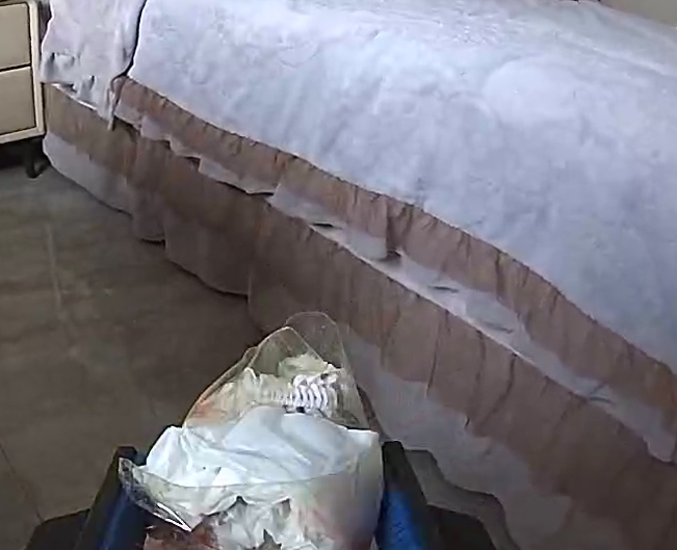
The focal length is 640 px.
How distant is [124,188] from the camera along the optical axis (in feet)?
3.809

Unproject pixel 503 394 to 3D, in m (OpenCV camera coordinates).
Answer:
(0.172, 0.121, 0.639)

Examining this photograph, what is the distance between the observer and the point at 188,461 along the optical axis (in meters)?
0.099

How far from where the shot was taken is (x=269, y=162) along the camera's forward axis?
81.2cm

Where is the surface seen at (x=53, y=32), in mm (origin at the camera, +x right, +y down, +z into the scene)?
(-556, -497, 1131)

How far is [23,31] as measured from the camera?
48.40 inches

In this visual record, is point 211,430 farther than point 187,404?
No

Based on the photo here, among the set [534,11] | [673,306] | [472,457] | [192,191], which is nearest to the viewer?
[673,306]

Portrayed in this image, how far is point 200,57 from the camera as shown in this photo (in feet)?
2.870

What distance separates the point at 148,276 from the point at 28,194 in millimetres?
470

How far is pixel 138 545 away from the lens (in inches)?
3.99

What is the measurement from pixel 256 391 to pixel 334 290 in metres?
0.684

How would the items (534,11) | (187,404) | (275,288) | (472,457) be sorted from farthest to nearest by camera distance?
(534,11)
(275,288)
(187,404)
(472,457)

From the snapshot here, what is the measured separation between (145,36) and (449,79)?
1.950 feet

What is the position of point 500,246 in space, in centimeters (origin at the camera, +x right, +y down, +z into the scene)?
(15.3, -2.7, 58.9)

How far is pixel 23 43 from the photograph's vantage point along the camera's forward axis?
1.244 metres

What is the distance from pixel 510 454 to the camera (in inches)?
25.72

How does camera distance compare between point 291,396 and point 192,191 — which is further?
point 192,191

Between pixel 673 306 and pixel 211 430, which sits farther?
pixel 673 306

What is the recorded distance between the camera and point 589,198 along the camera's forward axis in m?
0.511

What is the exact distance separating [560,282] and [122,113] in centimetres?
81.0

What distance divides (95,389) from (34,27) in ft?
2.946

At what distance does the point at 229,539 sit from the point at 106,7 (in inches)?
43.07
